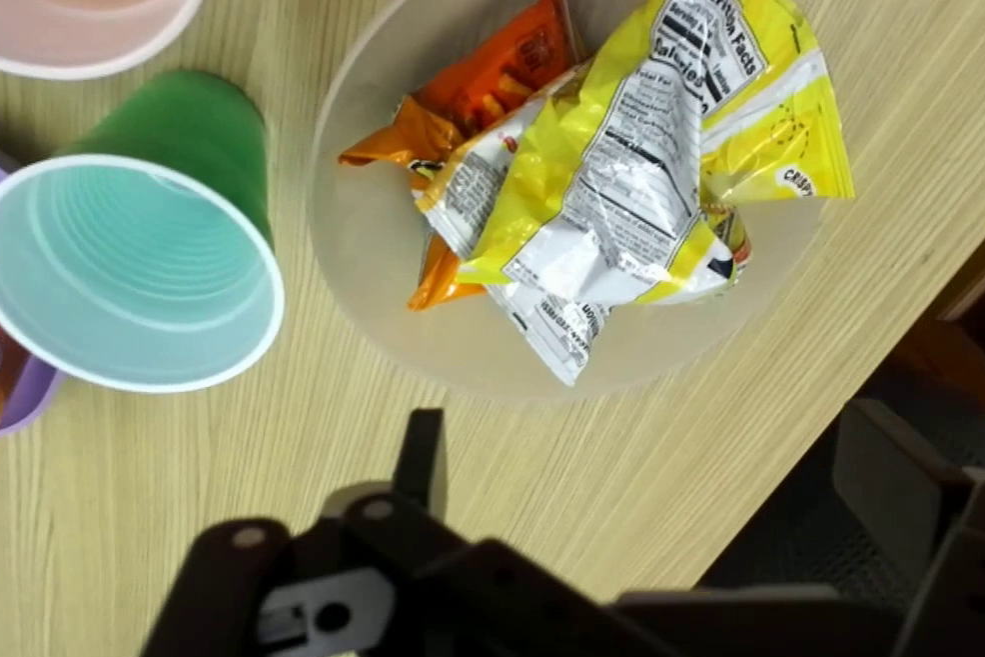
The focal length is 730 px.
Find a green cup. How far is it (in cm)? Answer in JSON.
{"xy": [123, 261], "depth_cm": 28.1}
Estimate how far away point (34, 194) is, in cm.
23.7
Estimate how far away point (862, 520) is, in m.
0.15
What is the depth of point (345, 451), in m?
0.47
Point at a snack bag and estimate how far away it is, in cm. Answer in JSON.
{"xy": [598, 236], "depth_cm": 27.0}
